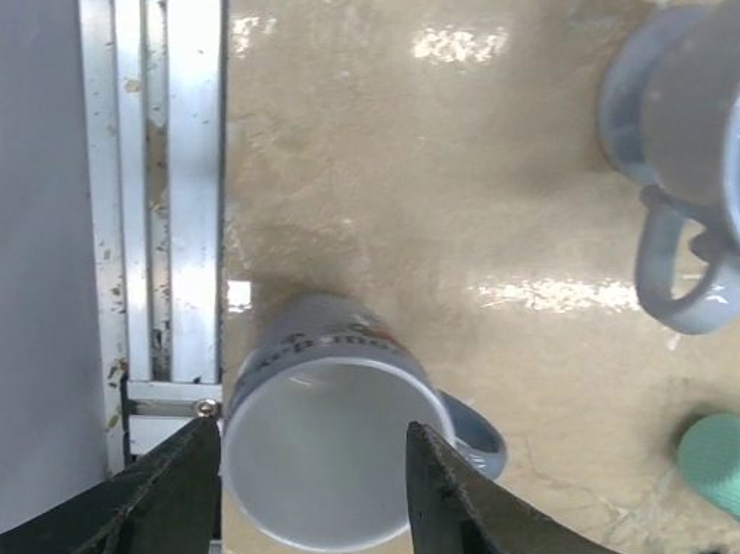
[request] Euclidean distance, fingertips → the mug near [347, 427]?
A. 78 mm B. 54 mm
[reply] B
